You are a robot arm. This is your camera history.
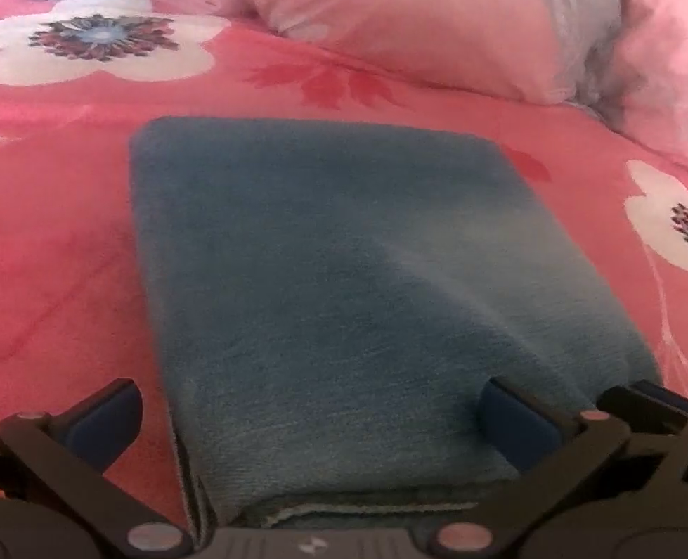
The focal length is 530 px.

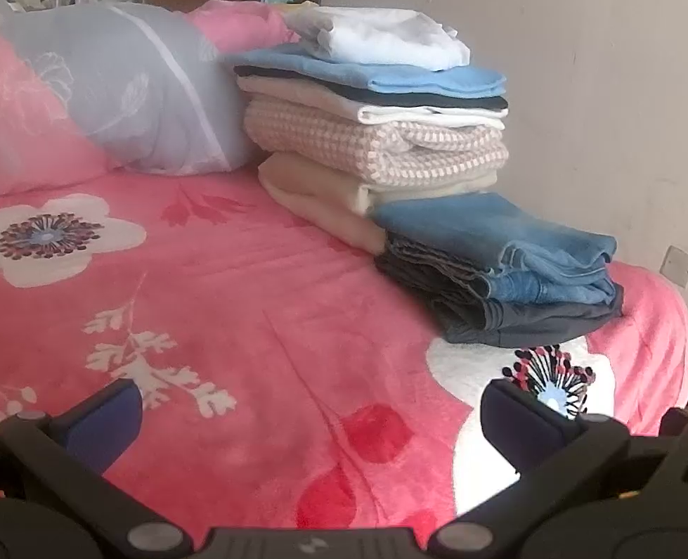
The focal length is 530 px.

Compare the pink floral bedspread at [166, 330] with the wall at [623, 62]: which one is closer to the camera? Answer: the pink floral bedspread
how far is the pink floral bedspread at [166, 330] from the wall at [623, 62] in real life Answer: 51.8 in
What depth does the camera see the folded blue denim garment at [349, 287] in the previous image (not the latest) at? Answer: 6.9 in
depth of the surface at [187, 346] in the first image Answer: 5.7 in
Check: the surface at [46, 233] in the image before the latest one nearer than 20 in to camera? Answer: yes
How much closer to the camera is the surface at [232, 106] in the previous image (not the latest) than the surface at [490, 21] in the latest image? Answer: 43.7 in
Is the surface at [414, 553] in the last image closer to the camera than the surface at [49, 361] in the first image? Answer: yes
